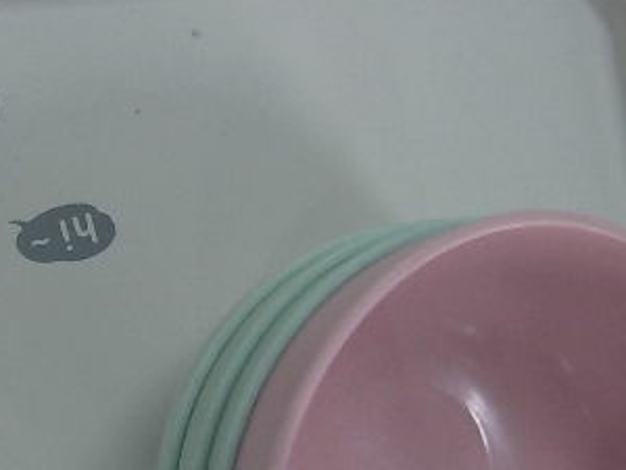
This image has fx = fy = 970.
Q1. Say which is more distant from the camera: the point at (82, 464) or the point at (334, 299).
A1. The point at (82, 464)

Q2. What distance separates the point at (270, 132) from the camera, in inches?
A2. 11.7 in

Q3. Tell me whether the point at (422, 55) is closer to the camera than the point at (63, 195). True or false?
A3. False

Q4. What is the depth value of the point at (3, 395), in inches?
A4. 10.4 in

Q5. The point at (128, 443) is how far from the camera, in inches?
A5. 10.9 in

